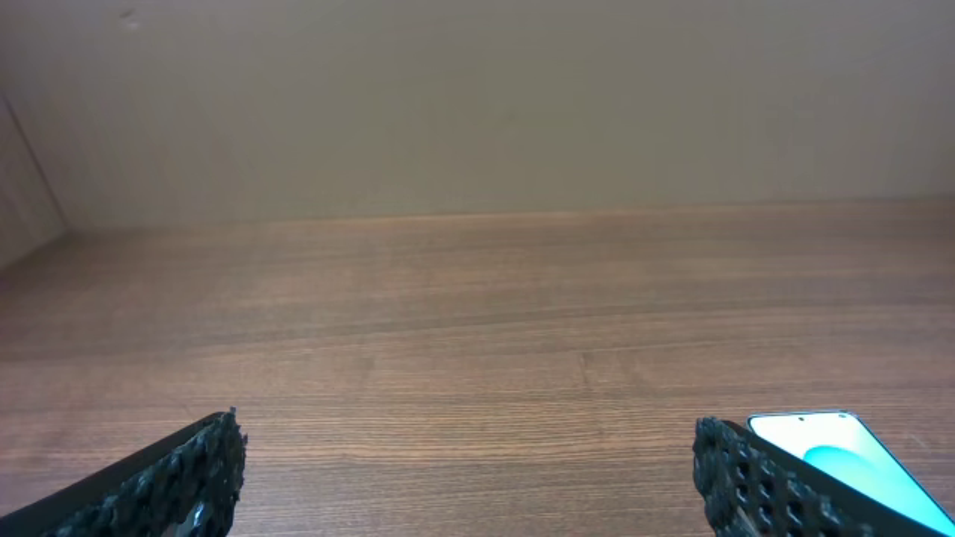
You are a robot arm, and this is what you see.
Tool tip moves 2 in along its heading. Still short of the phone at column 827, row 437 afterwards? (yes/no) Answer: Yes.
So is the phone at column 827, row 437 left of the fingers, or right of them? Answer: right
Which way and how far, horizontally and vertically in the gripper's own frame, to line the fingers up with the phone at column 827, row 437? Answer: Right: 8.4 in / down: 5.8 in.
